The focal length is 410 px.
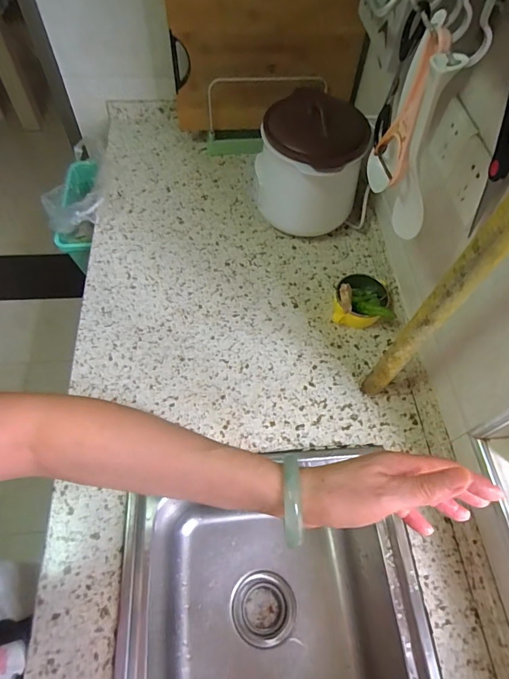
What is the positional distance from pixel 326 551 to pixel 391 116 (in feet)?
2.356

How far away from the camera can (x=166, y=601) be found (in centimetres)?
70.0

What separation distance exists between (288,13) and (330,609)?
109.5 cm

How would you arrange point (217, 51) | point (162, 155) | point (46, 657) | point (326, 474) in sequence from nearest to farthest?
point (326, 474) < point (46, 657) < point (217, 51) < point (162, 155)

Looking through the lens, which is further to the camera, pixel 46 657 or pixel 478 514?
pixel 478 514

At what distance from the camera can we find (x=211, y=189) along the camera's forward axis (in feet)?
3.065

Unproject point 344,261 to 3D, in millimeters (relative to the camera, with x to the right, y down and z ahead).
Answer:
(188, -163, 846)

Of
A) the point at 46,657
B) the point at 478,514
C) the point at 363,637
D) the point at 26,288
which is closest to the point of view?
the point at 46,657

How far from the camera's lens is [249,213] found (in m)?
0.901

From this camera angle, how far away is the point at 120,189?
0.911 m

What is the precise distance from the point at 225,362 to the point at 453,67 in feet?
1.672

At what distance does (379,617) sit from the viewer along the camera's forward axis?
693 millimetres

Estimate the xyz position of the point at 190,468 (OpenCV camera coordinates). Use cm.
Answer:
(-4.9, 9.8, 30.8)

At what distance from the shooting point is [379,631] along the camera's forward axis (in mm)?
682

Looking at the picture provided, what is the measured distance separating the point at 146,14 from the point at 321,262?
0.630 metres

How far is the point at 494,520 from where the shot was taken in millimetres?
550

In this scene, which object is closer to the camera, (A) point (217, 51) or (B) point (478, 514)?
(B) point (478, 514)

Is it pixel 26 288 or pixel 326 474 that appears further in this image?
pixel 26 288

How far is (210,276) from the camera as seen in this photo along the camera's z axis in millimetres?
808

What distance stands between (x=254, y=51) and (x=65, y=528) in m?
0.928

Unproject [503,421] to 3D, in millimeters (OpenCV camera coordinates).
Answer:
(312, 103, 510)

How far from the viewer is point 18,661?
47.1cm

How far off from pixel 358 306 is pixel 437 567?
1.375ft
